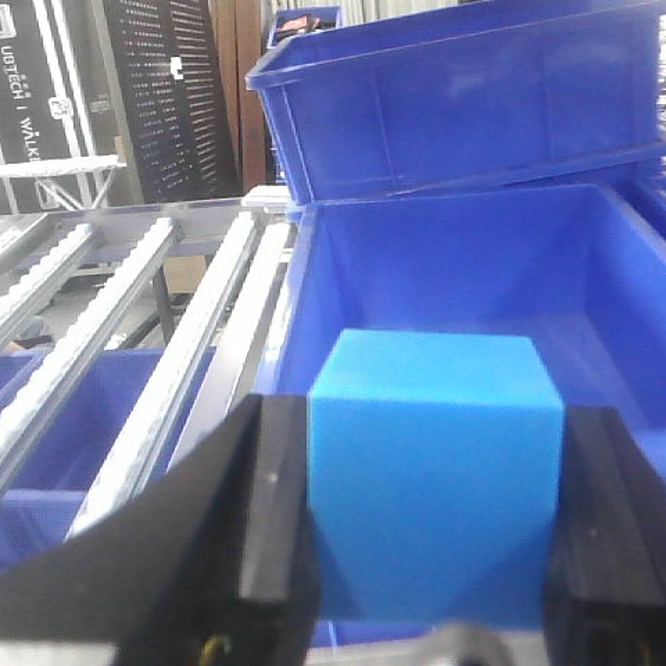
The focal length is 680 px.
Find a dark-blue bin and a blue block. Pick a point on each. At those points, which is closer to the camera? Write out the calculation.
Dark-blue bin: pixel (561, 267), depth: about 80.5 cm
Blue block: pixel (437, 426), depth: about 9.4 cm
Compare the depths: 9.4 < 80.5
Closer: blue block
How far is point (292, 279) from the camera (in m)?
0.611
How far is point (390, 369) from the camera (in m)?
0.104
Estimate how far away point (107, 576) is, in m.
0.066
